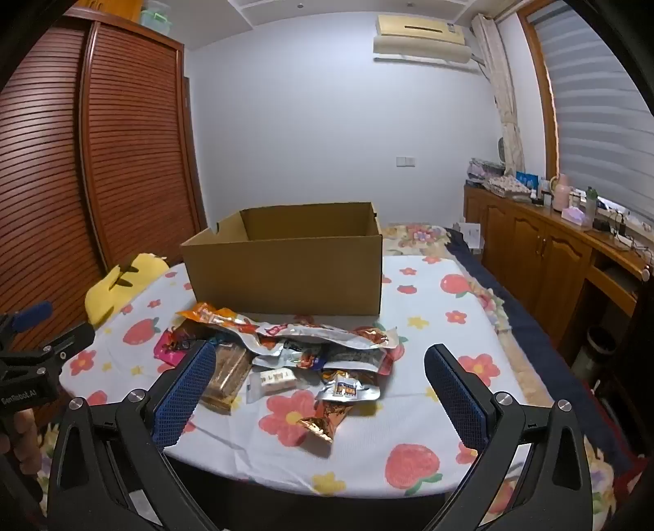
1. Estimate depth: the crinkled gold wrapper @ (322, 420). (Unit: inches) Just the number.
7.5
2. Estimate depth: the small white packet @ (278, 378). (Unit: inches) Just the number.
9.8
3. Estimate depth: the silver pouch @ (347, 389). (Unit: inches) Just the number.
8.9
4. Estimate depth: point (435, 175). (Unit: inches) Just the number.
78.0
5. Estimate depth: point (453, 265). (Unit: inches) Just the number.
18.7
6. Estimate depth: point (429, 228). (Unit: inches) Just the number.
56.6
